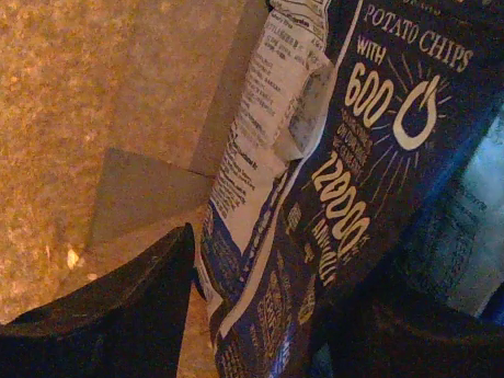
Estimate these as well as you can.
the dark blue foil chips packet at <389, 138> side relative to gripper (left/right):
Right.
